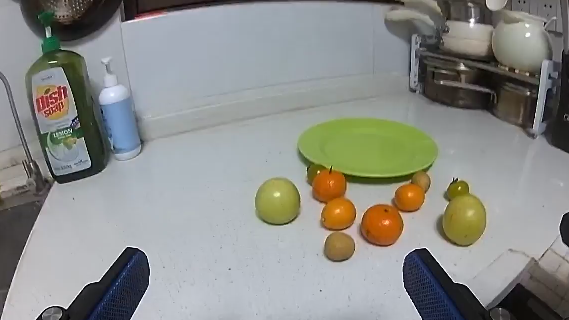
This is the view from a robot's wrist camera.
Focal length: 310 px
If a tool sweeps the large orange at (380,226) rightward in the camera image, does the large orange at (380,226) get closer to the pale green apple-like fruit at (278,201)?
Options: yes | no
no
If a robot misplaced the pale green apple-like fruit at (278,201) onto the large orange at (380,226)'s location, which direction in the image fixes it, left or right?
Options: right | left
left
